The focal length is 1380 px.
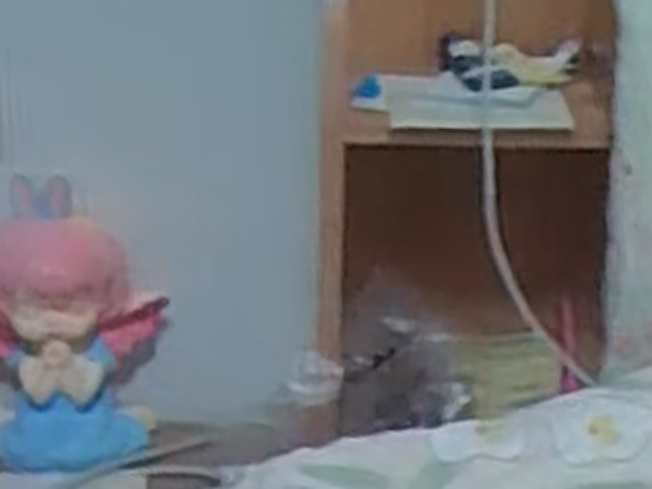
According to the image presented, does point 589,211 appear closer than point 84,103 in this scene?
Yes

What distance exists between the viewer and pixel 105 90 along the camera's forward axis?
1.07 meters

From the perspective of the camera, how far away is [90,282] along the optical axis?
108.4 cm

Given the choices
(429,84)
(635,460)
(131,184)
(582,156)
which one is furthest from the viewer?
(131,184)

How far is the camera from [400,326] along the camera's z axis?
106.7 centimetres

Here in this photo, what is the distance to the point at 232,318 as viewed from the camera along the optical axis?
3.676 feet

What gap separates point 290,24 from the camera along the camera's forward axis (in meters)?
0.90

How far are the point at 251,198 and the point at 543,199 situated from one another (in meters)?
0.23

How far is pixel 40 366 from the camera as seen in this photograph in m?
1.11

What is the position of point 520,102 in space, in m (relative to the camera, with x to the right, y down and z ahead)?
(0.135, -0.099, 0.946)

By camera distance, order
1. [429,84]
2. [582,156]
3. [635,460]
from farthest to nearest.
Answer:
[429,84] → [582,156] → [635,460]

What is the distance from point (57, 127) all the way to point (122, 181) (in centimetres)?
6.5

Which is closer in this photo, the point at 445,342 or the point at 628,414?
the point at 628,414

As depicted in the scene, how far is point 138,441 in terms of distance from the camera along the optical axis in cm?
112.4

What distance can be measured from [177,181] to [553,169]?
1.020 ft

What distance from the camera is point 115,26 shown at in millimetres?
1028

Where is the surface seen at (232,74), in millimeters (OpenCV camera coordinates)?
(-66, -120, 975)

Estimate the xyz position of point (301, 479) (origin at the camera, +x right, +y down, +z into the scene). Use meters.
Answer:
(-0.013, 0.127, 0.747)

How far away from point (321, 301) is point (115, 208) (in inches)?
7.27

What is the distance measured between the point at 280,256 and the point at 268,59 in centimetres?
18.2

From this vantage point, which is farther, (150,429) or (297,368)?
(150,429)

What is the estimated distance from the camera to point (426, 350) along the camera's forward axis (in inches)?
42.10

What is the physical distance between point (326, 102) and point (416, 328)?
0.22m
